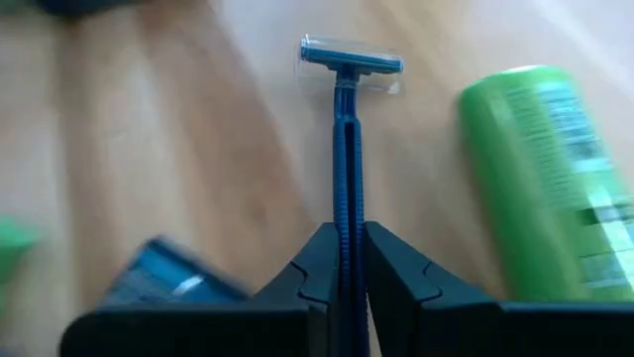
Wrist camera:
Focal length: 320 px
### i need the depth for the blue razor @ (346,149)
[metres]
0.111 meters

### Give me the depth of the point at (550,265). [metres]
0.086 meters

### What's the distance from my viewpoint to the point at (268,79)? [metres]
0.139 meters

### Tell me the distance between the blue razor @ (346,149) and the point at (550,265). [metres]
0.068 meters

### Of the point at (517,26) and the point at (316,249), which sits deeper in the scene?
The point at (517,26)

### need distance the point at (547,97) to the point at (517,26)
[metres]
0.064 meters

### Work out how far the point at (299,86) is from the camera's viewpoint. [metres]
0.136 meters

